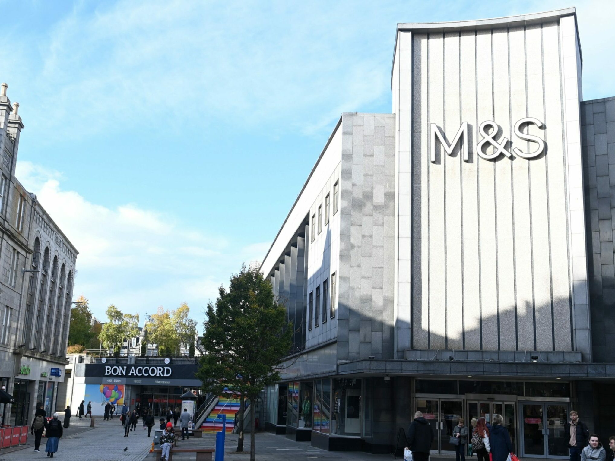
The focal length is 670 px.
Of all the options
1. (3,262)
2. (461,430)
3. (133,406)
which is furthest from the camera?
(133,406)

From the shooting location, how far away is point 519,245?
27601 mm

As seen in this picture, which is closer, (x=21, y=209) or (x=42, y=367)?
(x=21, y=209)

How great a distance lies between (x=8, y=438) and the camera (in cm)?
3124

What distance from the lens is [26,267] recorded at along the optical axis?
44810mm

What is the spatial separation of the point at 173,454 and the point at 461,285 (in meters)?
14.0

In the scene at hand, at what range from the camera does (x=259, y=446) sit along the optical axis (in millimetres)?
33496

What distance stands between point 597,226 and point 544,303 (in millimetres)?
4043

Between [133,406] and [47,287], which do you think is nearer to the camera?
[47,287]

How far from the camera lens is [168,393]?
242ft

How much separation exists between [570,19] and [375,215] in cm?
1189

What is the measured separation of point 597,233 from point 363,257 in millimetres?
9735

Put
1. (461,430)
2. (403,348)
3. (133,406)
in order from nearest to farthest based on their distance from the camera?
(461,430) < (403,348) < (133,406)

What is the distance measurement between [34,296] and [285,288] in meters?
18.1

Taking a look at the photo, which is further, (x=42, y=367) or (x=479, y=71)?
(x=42, y=367)

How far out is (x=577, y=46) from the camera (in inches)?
1133

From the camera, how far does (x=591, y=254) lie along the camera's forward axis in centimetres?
2738

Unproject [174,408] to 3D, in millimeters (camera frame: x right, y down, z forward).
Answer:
(-14174, 19013, 72067)

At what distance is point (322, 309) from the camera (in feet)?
112

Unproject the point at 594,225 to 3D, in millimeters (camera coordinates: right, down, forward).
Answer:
(11905, -212, 27613)

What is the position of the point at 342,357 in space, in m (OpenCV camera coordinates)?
(1.46, 5.30, 28.04)

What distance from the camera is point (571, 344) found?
2616 centimetres

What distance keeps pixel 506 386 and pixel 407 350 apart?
4336 millimetres
